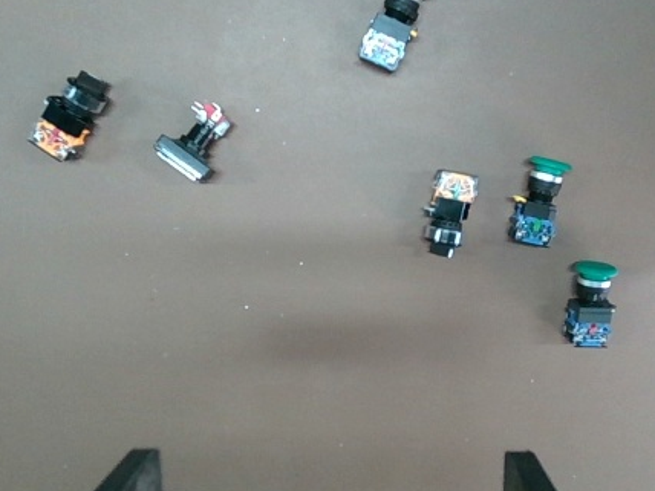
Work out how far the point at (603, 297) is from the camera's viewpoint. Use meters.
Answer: 0.542 m
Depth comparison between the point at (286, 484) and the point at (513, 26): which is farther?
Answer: the point at (286, 484)
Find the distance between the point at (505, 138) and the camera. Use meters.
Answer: 0.534 m
